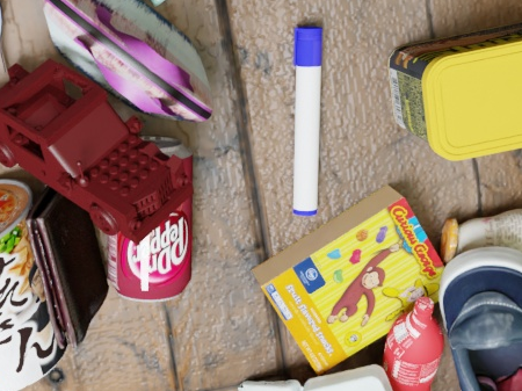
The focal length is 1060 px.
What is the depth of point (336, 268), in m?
0.81
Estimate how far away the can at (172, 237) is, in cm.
78.9
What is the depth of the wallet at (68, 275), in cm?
76.2
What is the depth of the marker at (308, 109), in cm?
80.3
